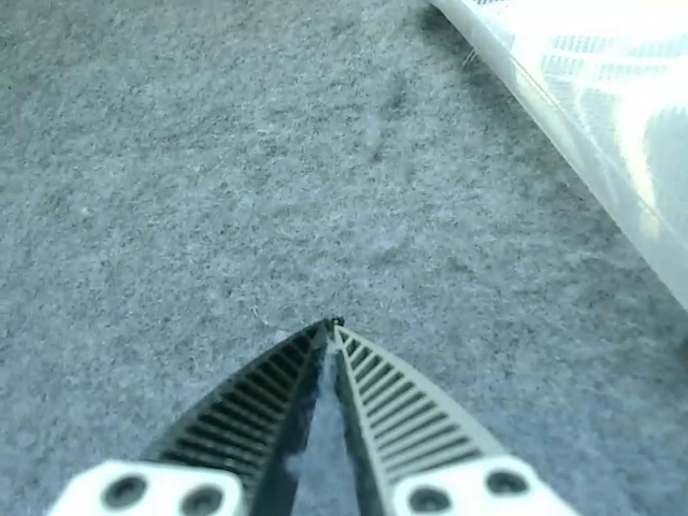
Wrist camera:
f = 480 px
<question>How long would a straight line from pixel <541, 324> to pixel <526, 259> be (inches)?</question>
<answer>0.8 in.</answer>
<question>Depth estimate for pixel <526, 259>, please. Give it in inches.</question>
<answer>5.9 in.</answer>
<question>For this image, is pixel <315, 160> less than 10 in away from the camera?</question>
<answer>Yes.</answer>
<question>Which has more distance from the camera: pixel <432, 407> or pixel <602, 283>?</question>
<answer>Pixel <602, 283>.</answer>
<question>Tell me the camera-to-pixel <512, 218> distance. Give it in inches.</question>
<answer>6.1 in.</answer>
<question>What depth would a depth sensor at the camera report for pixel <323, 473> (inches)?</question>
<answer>5.9 in.</answer>
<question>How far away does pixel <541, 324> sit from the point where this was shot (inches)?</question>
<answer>5.6 in.</answer>
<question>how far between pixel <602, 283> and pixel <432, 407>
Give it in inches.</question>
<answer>3.0 in.</answer>
